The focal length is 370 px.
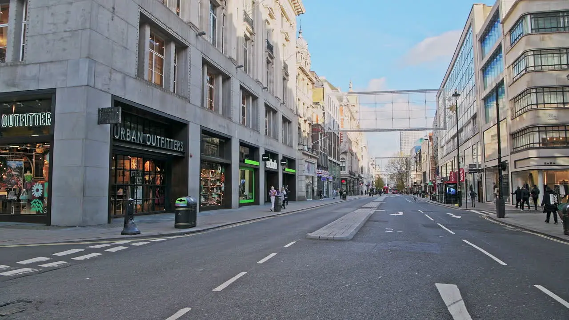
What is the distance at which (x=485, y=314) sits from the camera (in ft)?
15.5

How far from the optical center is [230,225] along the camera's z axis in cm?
1641

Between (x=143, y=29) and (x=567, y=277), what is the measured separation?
64.4 feet

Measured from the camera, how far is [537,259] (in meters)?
8.57

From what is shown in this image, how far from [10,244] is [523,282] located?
12472 millimetres

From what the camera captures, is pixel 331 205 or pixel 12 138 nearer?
pixel 12 138

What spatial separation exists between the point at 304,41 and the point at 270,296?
51.0m

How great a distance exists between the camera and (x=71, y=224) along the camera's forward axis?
1423 centimetres

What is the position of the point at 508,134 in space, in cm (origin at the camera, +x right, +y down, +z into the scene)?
(2178, -253, 3550)

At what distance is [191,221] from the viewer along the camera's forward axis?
1441 cm

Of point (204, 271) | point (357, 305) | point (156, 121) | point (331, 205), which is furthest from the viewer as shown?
point (331, 205)

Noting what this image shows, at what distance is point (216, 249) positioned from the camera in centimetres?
972

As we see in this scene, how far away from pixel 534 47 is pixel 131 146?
3319cm

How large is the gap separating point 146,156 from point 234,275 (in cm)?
1560

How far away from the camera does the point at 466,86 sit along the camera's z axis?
53.2 metres

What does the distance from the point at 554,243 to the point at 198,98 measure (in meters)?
19.6

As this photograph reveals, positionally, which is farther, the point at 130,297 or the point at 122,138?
the point at 122,138

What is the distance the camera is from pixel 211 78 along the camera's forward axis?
88.9ft

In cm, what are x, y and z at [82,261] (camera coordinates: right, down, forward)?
(-458, 229, 827)

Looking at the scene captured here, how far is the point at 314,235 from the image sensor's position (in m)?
11.6

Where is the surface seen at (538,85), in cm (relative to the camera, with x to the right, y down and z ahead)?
(2159, -638, 3112)

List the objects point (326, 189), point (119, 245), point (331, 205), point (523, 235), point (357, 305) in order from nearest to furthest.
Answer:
1. point (357, 305)
2. point (119, 245)
3. point (523, 235)
4. point (331, 205)
5. point (326, 189)
